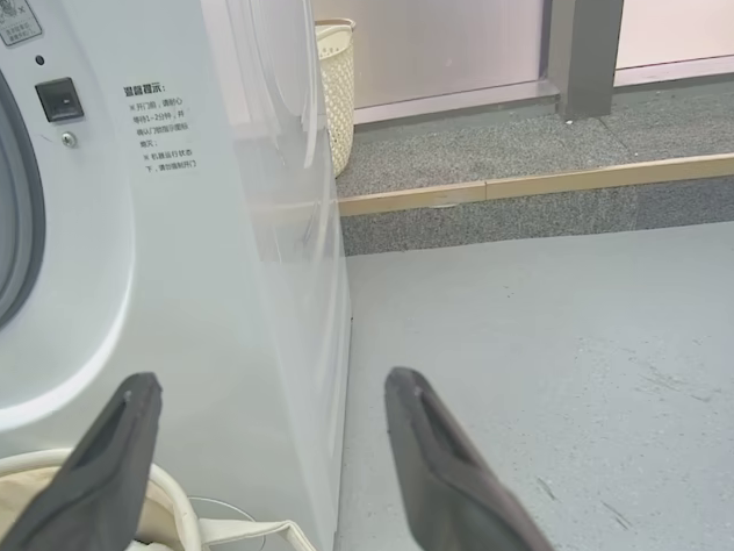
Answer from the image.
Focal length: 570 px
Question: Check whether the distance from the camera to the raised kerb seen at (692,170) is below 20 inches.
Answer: no

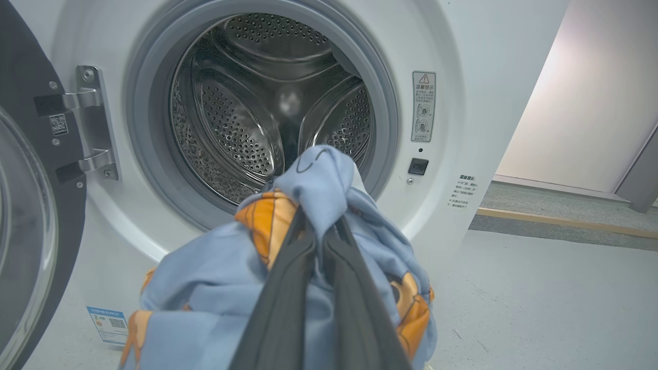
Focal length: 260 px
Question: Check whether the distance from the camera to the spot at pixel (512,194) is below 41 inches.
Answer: no

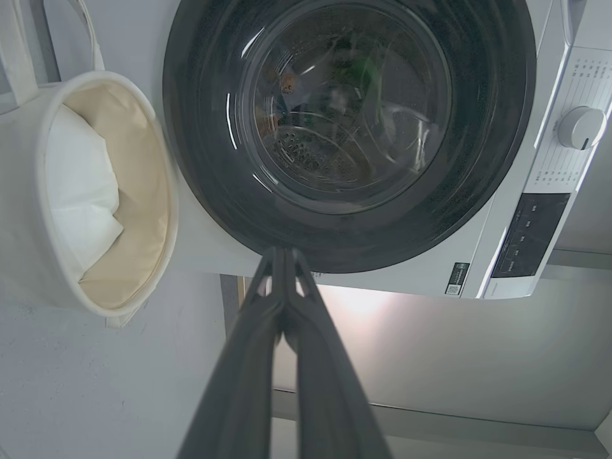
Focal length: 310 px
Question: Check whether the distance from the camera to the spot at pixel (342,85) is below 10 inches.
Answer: no

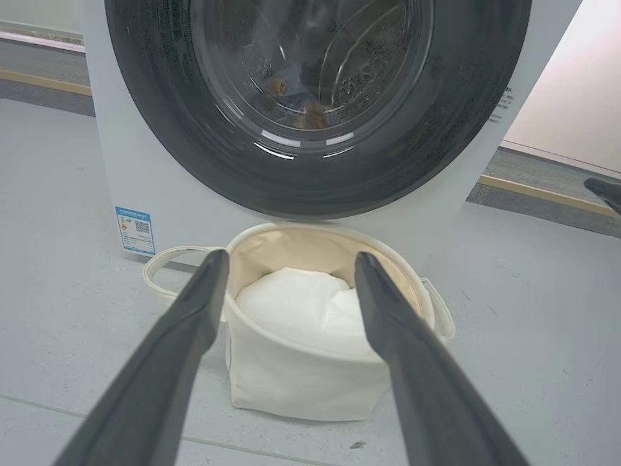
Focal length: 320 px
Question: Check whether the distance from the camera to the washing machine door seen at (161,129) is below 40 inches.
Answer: yes

